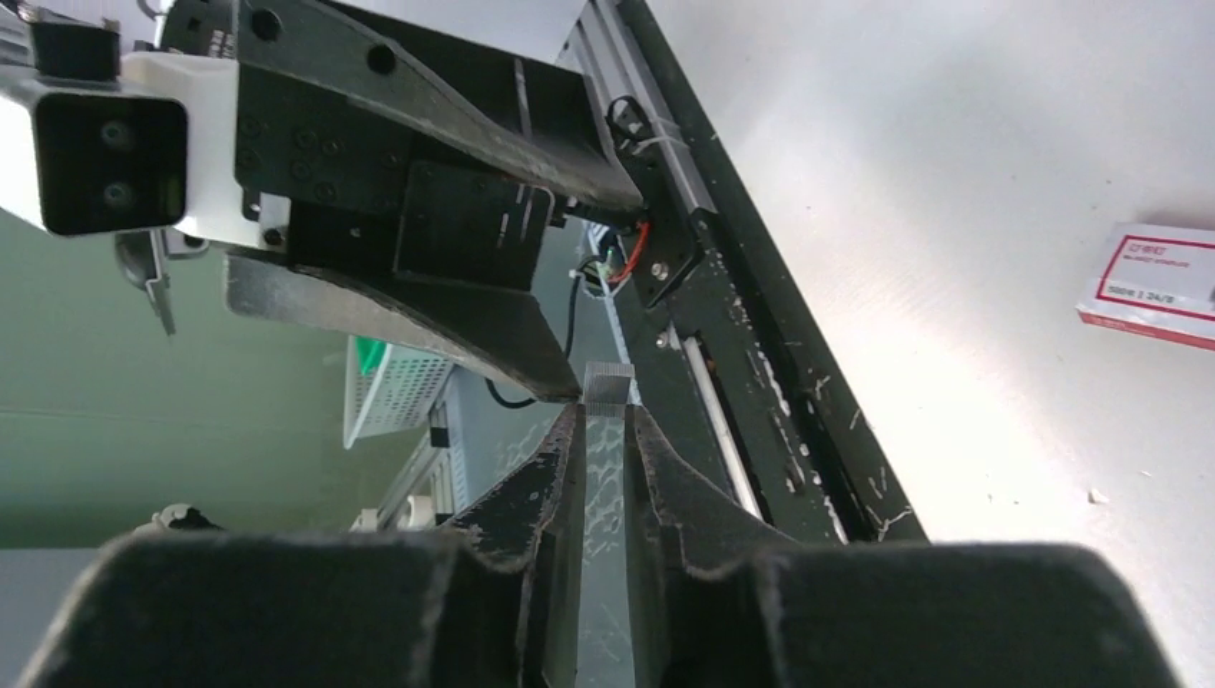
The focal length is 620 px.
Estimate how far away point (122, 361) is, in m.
1.08
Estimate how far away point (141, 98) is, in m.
0.18
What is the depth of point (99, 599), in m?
0.03
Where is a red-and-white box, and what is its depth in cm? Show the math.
Location: (1149, 294)
Edge pixels: (1144, 334), (1167, 227)
Size in pixels = sqrt((1167 - 1144)^2 + (334 - 227)^2) = 109 px
Real size: about 3.9 cm
Distance = focal length * real size / size in pixels = 620 * 3.9 / 109 = 22.2 cm
